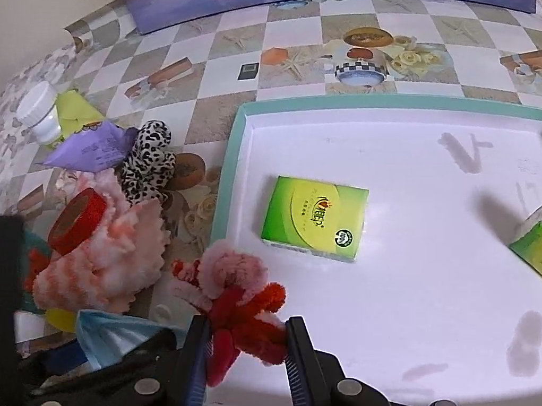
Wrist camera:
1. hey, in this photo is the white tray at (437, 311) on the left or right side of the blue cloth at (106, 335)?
right
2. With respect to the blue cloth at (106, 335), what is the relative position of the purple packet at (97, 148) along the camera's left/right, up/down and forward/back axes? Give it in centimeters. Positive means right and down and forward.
(-3.6, -13.8, 6.1)
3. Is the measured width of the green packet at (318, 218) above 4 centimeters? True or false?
true
